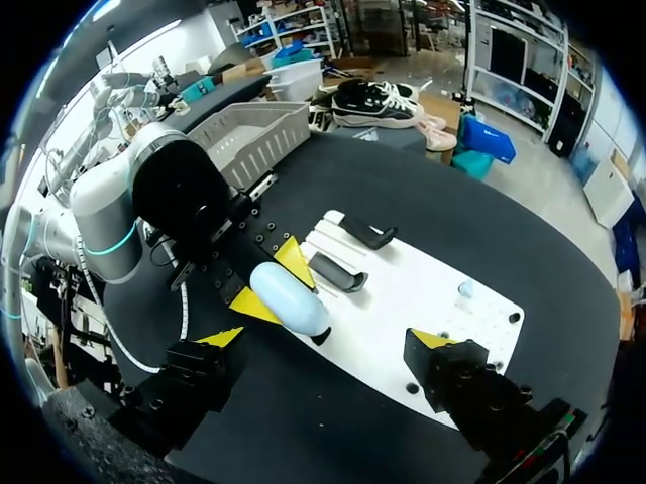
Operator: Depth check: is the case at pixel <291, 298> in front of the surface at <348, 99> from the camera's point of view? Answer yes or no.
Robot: yes
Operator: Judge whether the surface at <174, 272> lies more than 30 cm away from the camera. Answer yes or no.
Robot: no
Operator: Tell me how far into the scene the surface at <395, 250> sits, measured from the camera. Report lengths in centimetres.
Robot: roughly 24.3 cm
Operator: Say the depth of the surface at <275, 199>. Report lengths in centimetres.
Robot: roughly 33.6 cm
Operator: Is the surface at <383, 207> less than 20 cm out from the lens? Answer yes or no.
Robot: no
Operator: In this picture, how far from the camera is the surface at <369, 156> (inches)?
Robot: roughly 13.5 in
